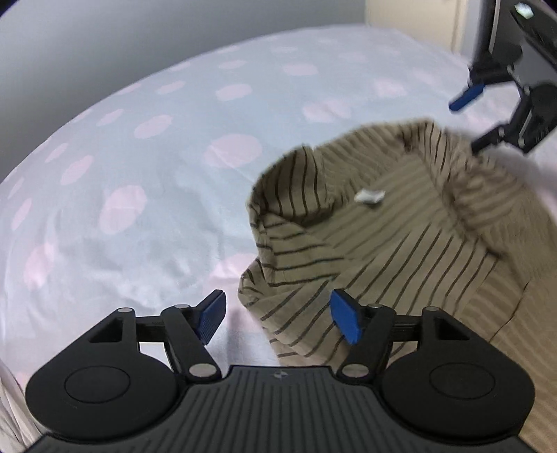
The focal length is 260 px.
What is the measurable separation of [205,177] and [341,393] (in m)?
0.25

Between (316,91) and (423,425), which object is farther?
(316,91)

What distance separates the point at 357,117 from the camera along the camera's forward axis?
310 millimetres

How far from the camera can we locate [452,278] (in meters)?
0.16

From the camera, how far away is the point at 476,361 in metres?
0.05

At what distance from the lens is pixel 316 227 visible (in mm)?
194

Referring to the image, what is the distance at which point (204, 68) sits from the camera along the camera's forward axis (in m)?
0.47

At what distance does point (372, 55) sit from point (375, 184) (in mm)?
456

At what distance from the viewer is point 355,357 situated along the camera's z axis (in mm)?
65

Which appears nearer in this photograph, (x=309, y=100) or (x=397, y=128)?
(x=397, y=128)

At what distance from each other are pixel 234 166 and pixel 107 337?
222 millimetres

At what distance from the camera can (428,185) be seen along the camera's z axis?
21.0 centimetres

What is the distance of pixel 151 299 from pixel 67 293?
107mm

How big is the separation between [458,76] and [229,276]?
25.35 inches

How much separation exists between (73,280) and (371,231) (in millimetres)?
279

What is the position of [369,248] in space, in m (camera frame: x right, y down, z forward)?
(0.063, 0.011, 0.180)

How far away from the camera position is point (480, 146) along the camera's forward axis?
205mm

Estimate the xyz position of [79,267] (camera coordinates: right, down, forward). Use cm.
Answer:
(-20.5, 3.3, 20.1)

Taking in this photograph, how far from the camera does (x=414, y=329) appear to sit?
0.08 metres

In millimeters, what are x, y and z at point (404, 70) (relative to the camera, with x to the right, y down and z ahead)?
(253, -337, 412)

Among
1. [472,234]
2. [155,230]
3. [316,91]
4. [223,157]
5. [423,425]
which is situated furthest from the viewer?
[316,91]

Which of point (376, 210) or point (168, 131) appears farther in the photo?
point (168, 131)

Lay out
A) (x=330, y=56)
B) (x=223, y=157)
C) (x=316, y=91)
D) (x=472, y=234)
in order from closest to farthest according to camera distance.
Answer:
(x=472, y=234) → (x=223, y=157) → (x=316, y=91) → (x=330, y=56)
